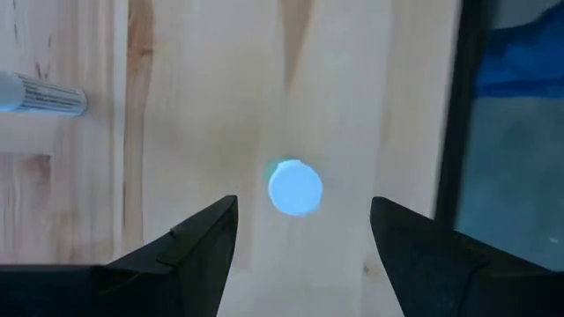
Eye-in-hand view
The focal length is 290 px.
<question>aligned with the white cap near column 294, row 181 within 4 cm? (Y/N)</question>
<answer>Y</answer>
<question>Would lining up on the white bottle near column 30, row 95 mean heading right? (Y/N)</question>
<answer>N</answer>
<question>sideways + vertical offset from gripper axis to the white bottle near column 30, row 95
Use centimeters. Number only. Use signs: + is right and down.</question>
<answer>-12.9, -3.9</answer>
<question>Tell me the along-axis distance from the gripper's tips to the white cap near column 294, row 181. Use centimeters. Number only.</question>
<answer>6.2</answer>
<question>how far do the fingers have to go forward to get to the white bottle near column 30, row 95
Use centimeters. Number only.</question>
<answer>3.7</answer>
